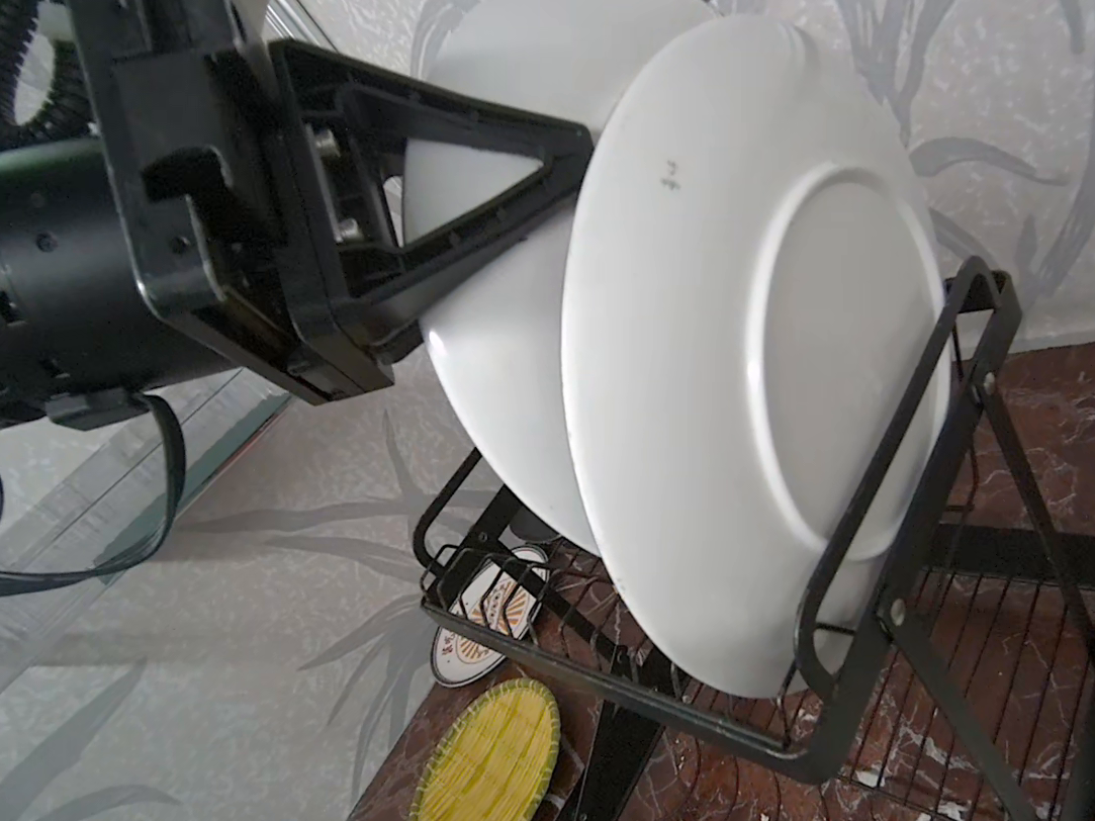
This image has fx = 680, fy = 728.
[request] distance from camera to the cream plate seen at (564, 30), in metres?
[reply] 0.200 m.
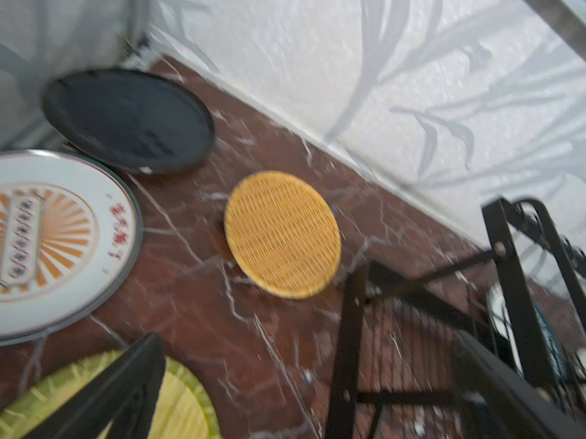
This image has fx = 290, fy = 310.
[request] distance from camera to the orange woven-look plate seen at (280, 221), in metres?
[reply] 0.427 m.
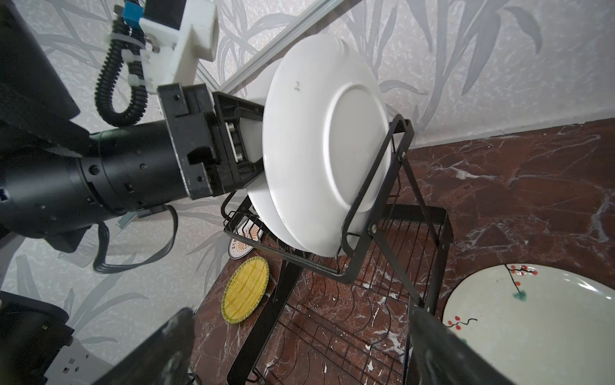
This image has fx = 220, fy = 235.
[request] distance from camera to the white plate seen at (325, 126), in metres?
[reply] 0.172 m.
